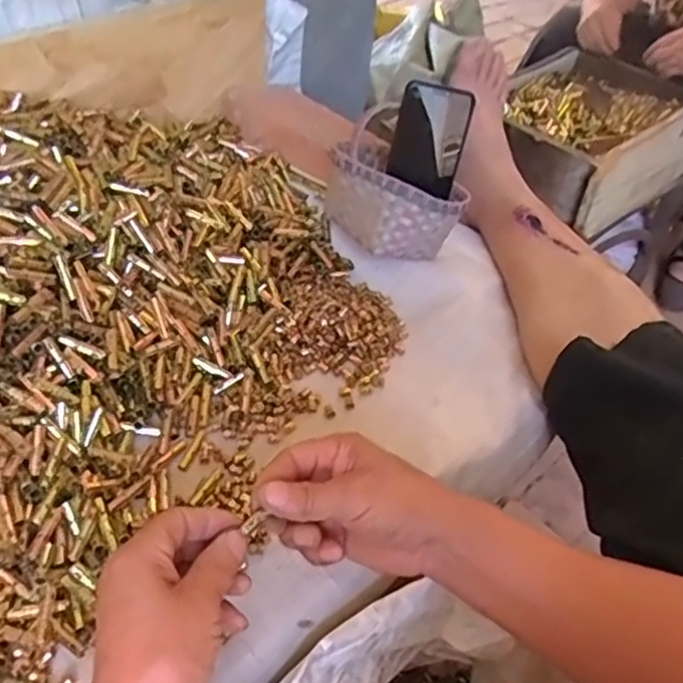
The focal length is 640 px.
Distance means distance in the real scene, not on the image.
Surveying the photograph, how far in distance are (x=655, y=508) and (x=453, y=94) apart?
0.431 metres

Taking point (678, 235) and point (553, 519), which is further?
point (678, 235)

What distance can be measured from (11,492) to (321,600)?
0.254 m

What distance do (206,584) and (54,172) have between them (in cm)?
41.5

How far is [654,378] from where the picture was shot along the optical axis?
0.497 metres

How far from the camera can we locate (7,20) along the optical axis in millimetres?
650

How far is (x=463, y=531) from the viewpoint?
412mm

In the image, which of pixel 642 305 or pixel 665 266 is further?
pixel 665 266

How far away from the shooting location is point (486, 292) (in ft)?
2.274

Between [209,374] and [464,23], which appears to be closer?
[209,374]

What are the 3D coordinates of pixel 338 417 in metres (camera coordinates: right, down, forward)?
(-0.002, 0.069, 0.589)

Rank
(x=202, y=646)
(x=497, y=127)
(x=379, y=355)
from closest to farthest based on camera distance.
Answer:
(x=202, y=646) < (x=379, y=355) < (x=497, y=127)

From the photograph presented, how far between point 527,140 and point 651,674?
816 millimetres

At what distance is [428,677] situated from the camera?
75.5 centimetres

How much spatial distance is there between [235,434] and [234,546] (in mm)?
188

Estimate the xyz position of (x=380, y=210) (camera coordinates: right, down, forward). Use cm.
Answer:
(4.0, -13.6, 66.7)

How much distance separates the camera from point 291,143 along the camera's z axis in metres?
0.811

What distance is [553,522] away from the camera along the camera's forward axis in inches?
45.13

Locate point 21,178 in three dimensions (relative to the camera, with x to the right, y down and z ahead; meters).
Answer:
(-0.285, -0.145, 0.573)

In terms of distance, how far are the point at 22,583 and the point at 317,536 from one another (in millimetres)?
226

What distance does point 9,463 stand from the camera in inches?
19.47

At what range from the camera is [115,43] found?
719 millimetres

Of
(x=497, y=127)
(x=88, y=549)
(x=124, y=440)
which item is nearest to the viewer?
(x=88, y=549)
